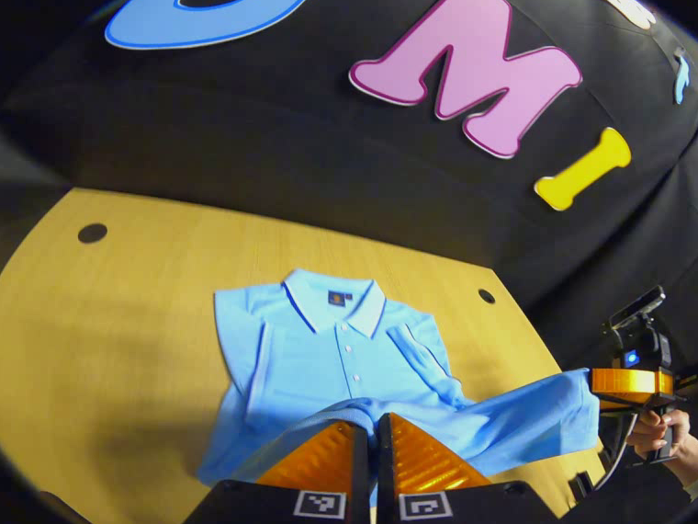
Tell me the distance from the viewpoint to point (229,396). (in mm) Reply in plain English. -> Roughly 260 mm.
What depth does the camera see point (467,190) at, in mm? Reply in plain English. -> I'd say 505 mm.
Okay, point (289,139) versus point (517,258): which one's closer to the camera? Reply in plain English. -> point (289,139)
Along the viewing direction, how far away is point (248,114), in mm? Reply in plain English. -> 333 mm from the camera.
